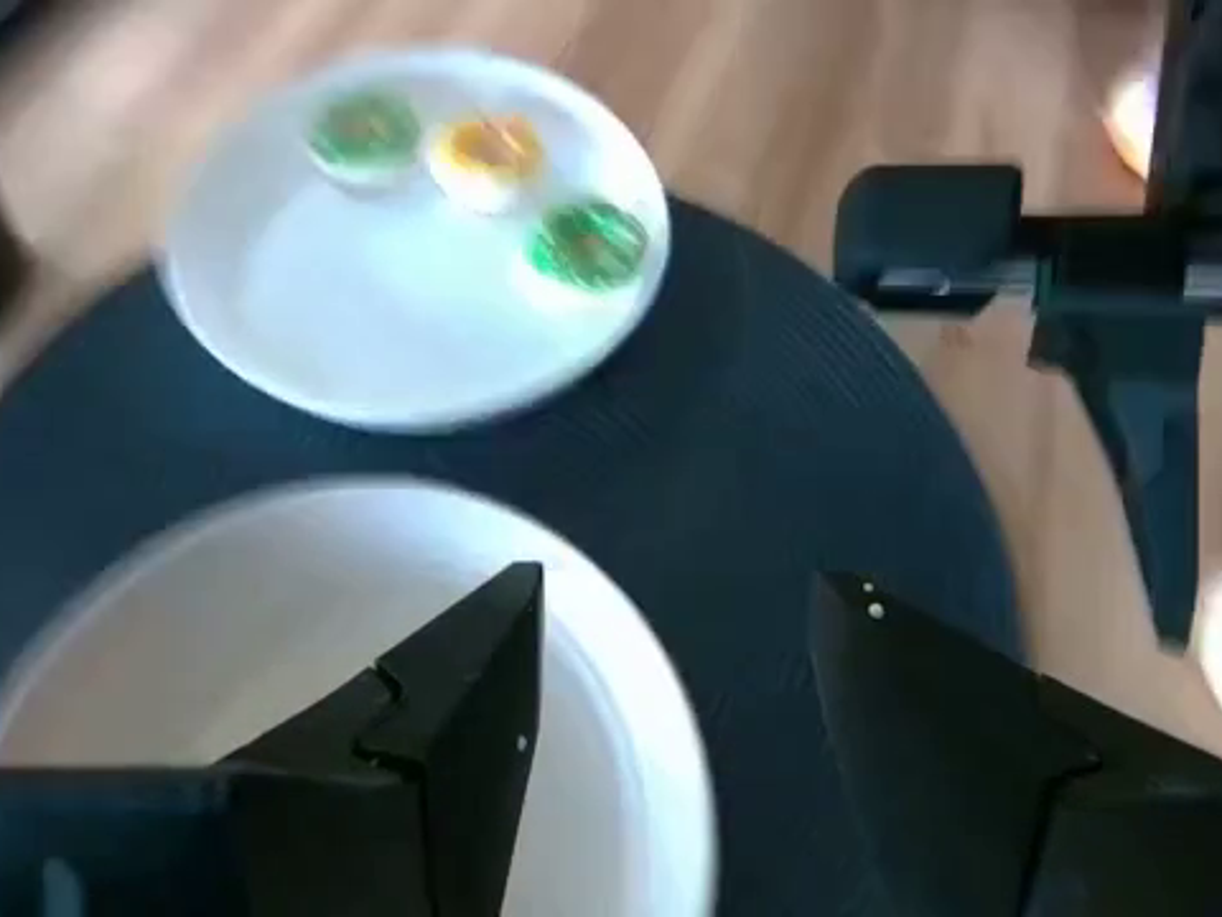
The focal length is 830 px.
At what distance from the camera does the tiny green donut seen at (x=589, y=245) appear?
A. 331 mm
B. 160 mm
A.

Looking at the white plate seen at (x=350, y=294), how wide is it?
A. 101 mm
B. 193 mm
B.

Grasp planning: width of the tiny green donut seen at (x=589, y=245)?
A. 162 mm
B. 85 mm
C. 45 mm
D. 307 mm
C.

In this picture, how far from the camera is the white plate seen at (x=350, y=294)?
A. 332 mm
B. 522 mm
A.

